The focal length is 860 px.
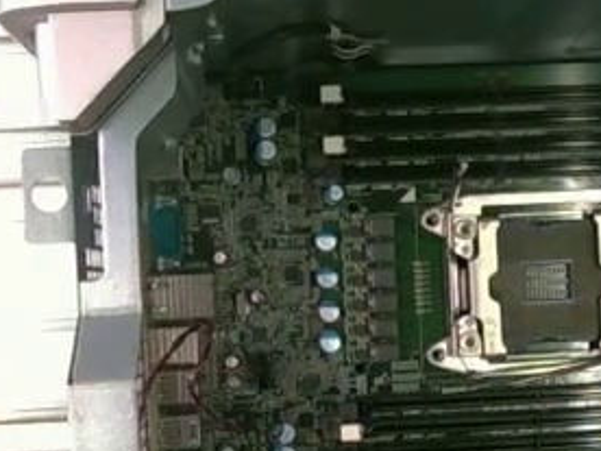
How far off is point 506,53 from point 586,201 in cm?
6.9

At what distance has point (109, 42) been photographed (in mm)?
211

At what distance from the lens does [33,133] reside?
0.376 m

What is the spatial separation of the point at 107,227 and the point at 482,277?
0.183 meters

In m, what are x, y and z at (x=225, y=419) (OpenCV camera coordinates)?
(-0.031, 0.080, 0.346)

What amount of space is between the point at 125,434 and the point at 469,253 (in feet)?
0.639

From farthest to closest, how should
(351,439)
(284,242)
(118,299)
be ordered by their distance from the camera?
(284,242) > (351,439) > (118,299)

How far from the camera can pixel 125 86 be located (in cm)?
22.1

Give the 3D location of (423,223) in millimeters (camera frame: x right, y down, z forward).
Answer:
(51, 0, 357)

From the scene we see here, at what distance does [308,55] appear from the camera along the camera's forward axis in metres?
0.335

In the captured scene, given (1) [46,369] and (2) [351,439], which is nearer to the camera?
(2) [351,439]

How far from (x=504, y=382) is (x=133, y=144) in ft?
0.657

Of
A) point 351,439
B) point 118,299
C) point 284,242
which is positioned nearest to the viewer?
point 118,299

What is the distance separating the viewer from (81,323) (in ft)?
0.708

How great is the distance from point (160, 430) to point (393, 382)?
0.097 meters

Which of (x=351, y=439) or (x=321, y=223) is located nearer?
(x=351, y=439)

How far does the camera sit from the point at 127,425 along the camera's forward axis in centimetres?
20.1

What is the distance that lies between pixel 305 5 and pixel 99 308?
0.111 meters

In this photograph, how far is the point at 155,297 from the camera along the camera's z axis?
0.323 metres

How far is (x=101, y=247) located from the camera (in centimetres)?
22.0

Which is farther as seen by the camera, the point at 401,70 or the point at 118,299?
the point at 401,70

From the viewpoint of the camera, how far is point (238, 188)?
35.7 cm

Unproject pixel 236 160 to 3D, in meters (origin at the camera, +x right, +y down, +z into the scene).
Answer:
(-0.026, -0.026, 0.358)
